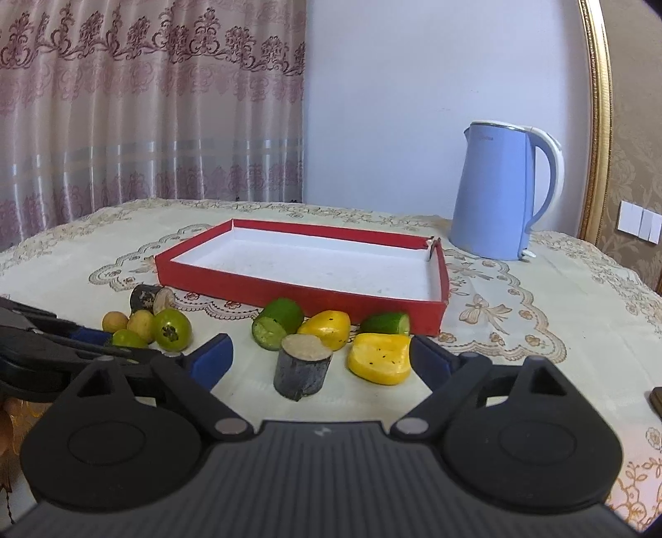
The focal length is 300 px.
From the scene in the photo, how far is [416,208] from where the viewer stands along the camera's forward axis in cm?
122.6

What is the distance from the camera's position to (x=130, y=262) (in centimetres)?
38.6

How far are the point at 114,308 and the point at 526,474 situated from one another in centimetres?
34.9

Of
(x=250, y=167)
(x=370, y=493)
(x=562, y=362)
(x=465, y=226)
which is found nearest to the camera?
(x=370, y=493)

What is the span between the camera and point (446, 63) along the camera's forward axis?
36.82 inches

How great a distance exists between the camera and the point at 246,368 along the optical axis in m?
0.218

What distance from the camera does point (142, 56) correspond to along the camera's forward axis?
76.0cm

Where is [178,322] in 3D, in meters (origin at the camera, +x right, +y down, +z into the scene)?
(-0.112, 0.047, 0.221)

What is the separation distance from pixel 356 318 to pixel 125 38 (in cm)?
122.0

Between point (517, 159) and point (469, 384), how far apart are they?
0.479m

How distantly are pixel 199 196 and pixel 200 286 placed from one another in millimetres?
911

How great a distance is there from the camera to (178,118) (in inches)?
39.08

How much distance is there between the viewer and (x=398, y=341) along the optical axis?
0.214 m

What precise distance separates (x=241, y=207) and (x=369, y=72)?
35.01 inches

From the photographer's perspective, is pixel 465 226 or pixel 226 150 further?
pixel 226 150

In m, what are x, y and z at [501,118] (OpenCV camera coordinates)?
(0.646, -0.515, 0.883)

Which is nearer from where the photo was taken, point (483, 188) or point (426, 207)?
point (483, 188)

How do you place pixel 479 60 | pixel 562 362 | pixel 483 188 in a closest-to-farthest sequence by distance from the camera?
pixel 562 362
pixel 483 188
pixel 479 60

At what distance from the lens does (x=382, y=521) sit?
0.109 feet

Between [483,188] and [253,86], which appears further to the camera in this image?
[253,86]

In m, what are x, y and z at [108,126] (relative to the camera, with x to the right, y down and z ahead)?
(-0.738, -0.471, 0.803)

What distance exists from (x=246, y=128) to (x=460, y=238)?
1.066 metres

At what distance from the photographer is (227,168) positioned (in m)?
1.177
